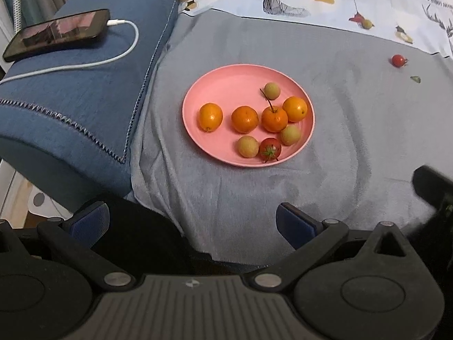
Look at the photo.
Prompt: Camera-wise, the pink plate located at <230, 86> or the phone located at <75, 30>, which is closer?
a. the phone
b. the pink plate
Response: a

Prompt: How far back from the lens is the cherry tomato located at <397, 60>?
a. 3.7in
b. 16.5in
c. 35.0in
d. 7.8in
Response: b

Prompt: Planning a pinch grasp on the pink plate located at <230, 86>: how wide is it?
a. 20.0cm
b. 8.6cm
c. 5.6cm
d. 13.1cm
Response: a

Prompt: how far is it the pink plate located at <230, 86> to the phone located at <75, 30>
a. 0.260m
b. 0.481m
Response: a

